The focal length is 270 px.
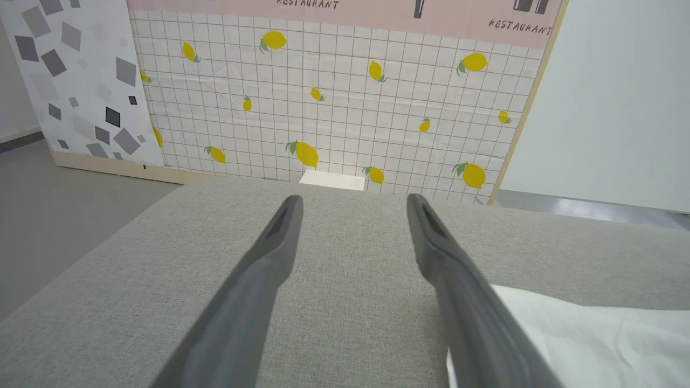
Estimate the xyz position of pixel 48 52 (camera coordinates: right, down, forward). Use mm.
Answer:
(-989, -444, 831)

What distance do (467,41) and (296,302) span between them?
0.784 meters

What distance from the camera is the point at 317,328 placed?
0.217m

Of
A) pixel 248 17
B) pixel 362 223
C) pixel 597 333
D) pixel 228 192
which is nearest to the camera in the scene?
pixel 597 333

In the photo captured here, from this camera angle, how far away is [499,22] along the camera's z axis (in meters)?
0.684

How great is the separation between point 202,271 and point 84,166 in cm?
123.1

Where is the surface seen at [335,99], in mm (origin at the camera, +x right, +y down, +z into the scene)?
(-23, -264, 824)

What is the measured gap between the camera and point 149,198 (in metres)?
0.961

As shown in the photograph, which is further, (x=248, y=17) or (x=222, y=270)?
(x=248, y=17)

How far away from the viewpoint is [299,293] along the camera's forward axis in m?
0.245

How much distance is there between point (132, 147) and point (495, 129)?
1275 millimetres

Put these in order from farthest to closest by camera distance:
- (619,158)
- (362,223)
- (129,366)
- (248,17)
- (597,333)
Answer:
(619,158), (248,17), (362,223), (597,333), (129,366)

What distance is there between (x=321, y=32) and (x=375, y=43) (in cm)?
15.6

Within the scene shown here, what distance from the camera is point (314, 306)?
0.234 meters

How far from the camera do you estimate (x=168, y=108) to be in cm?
89.9

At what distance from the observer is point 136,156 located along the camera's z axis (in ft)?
3.300

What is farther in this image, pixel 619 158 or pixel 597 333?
pixel 619 158

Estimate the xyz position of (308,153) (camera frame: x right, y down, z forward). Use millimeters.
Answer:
(-119, -108, 922)

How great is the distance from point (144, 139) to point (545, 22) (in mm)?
1323

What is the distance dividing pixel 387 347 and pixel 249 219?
225 mm

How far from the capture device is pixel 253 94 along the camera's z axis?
0.844 meters

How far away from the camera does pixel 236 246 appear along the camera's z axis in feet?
0.976

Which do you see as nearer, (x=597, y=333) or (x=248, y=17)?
(x=597, y=333)
